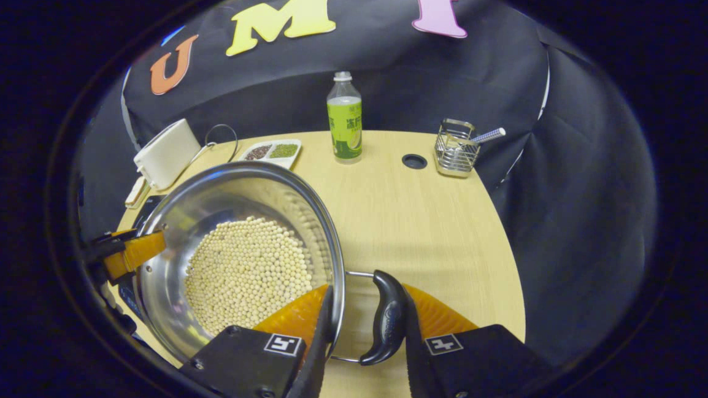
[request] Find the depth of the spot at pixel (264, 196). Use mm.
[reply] Around 218mm
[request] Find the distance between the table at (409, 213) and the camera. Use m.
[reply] Around 0.322m
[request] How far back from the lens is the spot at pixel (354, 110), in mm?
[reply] Around 326mm
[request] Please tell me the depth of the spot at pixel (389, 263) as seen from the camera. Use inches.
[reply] Around 10.3in
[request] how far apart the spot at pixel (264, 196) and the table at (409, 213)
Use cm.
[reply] Around 23.1cm
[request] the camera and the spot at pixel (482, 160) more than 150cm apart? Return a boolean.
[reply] False
